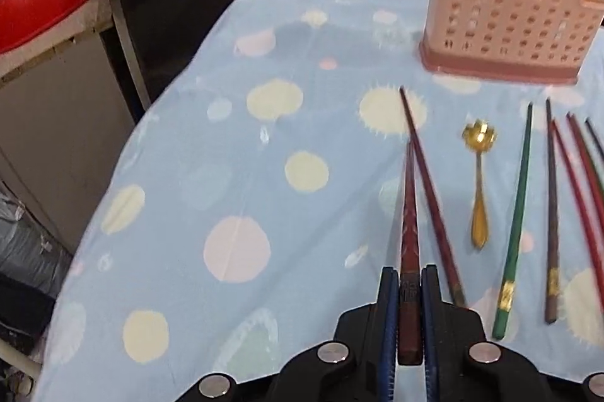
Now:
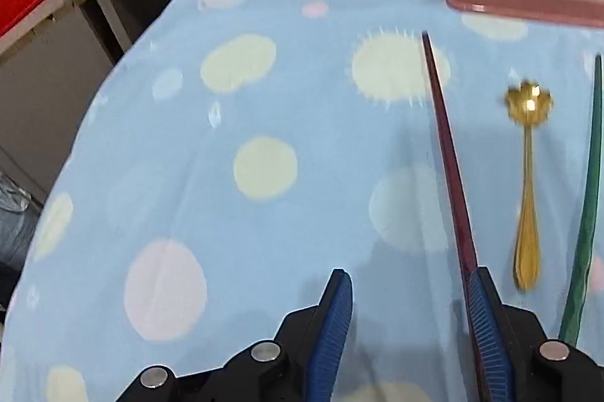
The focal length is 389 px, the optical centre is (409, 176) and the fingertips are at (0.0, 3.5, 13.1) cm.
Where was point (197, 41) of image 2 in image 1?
[237, 79]
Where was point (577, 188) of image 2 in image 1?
[512, 190]
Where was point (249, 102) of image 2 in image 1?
[288, 127]
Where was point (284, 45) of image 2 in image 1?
[307, 90]
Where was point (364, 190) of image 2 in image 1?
[373, 190]
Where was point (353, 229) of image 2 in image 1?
[368, 213]
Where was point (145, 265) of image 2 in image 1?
[221, 233]
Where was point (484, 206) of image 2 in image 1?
[450, 200]
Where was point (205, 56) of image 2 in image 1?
[248, 92]
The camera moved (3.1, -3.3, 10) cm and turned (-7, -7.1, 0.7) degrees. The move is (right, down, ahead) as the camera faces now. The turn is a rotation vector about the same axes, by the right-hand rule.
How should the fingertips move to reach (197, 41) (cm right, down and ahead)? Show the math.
Same point in image 1: (237, 79)
Lens distortion: too large to triangulate
Estimated depth: about 23.7 cm
Right of the camera: about -15.3 cm
Down from the camera: about -9.7 cm
From the fingertips = (right, down, depth) - fingertips = (-15.3, -9.7, 23.7) - (0.0, 3.5, 13.1) = (-15.3, -13.2, 10.6) cm
Would closing now pinch that exact spot? no
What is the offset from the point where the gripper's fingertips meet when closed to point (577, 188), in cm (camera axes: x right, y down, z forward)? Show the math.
Same point in image 1: (512, 190)
Lens distortion: small
Without the rotation = (512, 190) rotated by (7, 7.1, -0.7) degrees = (566, 140)
Shift in y = 140 - 188 = -48 px
Pixels from centre = 140 - 176 = -36 px
Depth = (focal length * move down - pixels from centre * move ahead) / shift = (389 * (-3.3) - (-36) * 10) / (-48) = (-1283.7 - (-360)) / (-48) = -923.7 / (-48) = 19.2 cm
Right of the camera: about 8.9 cm
Down from the camera: about 0.6 cm
From the fingertips = (right, down, depth) - fingertips = (8.9, 0.6, 19.2) - (0.0, 3.5, 13.1) = (8.9, -2.9, 6.1) cm
Would closing now pinch that exact spot? no
